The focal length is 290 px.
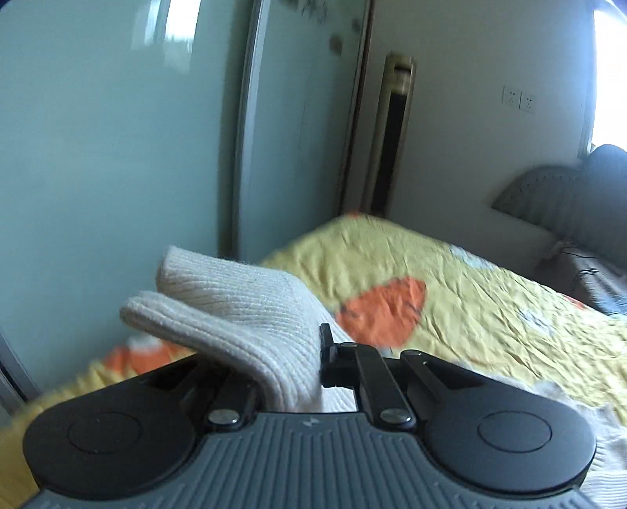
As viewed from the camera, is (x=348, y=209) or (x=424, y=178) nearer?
(x=424, y=178)

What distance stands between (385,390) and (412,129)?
1.333 meters

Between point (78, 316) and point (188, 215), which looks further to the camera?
point (188, 215)

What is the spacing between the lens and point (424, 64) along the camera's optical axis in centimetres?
103.6

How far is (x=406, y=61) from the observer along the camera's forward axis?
2.997 feet

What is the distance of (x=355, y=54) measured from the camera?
1.090 metres

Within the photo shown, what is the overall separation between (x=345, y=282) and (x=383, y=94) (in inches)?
36.80

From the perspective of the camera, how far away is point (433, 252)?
1.806ft

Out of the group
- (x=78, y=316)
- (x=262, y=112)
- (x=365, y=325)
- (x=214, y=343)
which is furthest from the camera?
(x=262, y=112)

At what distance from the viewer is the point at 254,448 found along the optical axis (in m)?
0.051

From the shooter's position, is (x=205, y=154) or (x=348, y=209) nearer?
(x=205, y=154)

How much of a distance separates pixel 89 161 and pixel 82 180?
0.119ft

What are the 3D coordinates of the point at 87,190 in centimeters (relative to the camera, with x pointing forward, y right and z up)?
(42.2, -42.0, 13.1)

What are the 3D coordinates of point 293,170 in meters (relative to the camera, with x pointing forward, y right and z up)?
(1.000, -0.059, 0.315)

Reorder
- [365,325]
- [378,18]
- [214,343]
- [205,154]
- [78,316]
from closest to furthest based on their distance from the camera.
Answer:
[214,343]
[365,325]
[78,316]
[205,154]
[378,18]

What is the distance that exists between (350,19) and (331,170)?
2.370 ft

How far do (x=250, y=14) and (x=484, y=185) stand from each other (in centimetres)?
113.2

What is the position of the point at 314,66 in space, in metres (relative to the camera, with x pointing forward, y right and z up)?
(0.863, 0.013, 0.678)

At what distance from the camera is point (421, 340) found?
1.040 feet

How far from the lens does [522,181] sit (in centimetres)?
101.5

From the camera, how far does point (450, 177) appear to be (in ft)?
3.834

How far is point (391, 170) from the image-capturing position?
112.5cm
